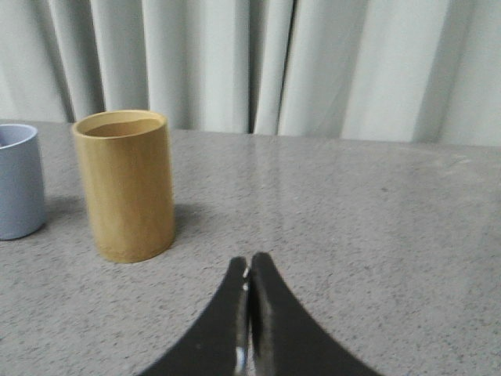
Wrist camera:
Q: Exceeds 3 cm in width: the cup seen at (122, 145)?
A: yep
